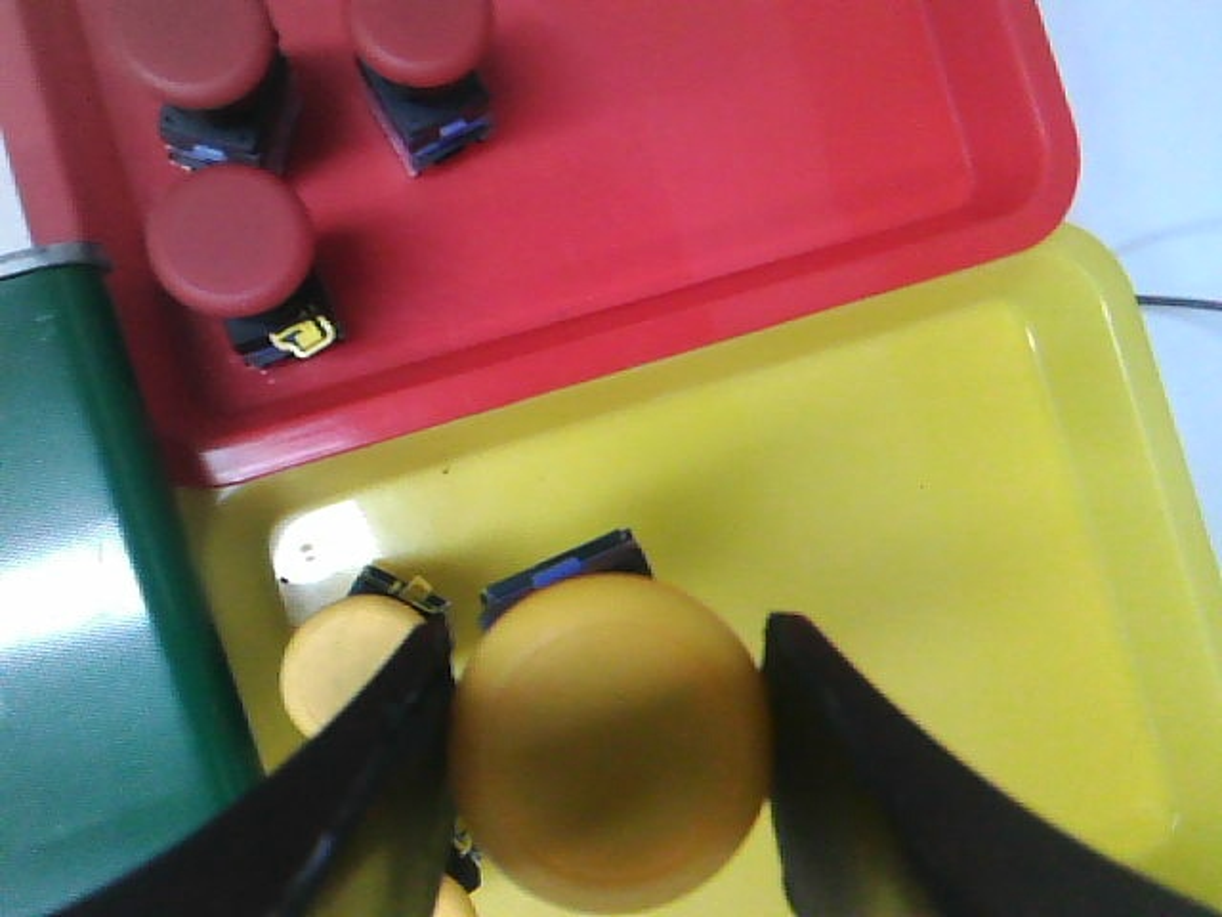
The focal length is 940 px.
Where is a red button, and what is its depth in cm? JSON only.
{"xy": [231, 234], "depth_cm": 23.1}
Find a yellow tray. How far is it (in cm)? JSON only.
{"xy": [936, 469], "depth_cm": 34.4}
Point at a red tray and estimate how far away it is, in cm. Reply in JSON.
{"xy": [684, 157], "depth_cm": 33.3}
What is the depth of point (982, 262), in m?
0.316
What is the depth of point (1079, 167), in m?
0.327
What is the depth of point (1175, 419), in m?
0.331
